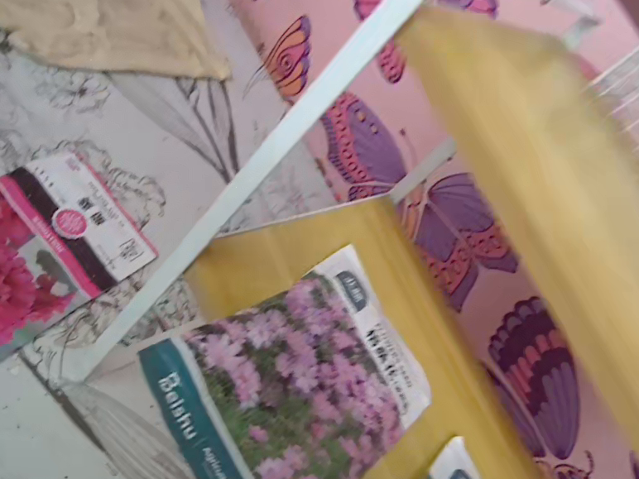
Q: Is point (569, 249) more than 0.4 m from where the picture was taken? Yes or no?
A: No.
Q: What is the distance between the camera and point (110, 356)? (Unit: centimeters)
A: Its depth is about 42.6 cm.
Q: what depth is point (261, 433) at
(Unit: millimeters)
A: That's 275 mm.
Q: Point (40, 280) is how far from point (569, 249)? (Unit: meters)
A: Best guess: 0.367 m.
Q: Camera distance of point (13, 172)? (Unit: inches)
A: Maybe 17.6 in.
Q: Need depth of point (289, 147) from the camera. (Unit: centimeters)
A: Approximately 24.0 cm.
